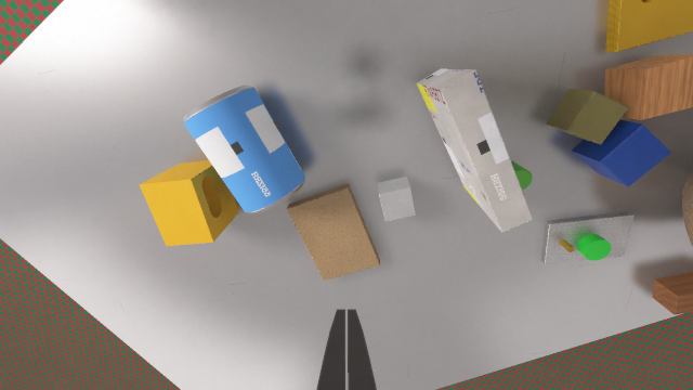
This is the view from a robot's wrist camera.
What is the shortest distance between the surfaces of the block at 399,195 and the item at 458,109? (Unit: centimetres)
5
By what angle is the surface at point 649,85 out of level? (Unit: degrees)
2
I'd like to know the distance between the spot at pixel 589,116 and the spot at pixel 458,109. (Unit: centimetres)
15
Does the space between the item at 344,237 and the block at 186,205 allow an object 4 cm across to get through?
Yes.
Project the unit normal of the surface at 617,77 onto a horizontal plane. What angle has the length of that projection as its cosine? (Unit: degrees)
0
